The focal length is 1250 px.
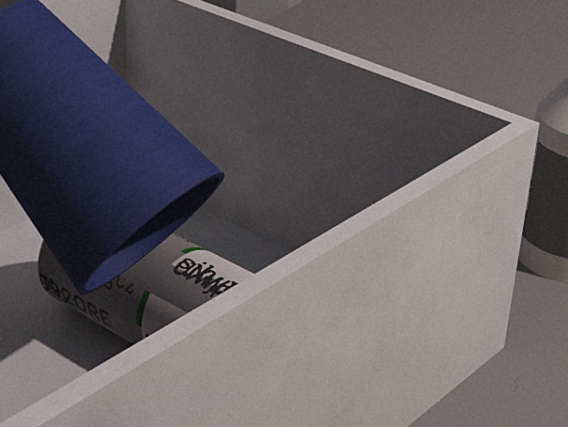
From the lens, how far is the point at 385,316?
19.37 inches

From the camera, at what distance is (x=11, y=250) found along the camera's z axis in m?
0.65

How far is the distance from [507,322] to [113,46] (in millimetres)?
261

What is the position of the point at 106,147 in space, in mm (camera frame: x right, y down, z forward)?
(-69, -26, 490)

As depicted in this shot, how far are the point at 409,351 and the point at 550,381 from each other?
94 mm

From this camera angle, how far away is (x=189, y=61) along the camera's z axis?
661 mm

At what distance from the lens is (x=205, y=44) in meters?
0.65

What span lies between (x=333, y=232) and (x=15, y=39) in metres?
0.15

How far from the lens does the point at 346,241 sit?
0.45 meters

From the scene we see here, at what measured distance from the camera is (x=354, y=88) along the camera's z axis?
592mm

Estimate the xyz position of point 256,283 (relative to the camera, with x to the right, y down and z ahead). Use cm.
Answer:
(-0.9, 2.4, 42.0)

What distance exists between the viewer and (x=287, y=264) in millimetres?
431

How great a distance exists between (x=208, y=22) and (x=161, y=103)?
0.07 m

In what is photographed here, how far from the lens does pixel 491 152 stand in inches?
20.22

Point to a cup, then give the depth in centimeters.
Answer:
(74,142), 49.0 centimeters
